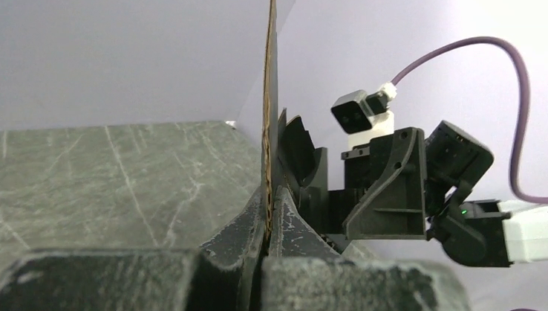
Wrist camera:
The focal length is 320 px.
the spot at (323, 286) depth (from camera): 3.2 cm
viewer distance to the spot at (56, 32): 46.2 cm
depth at the spot at (375, 20): 68.7 cm
the spot at (352, 224) depth estimate: 24.8 cm
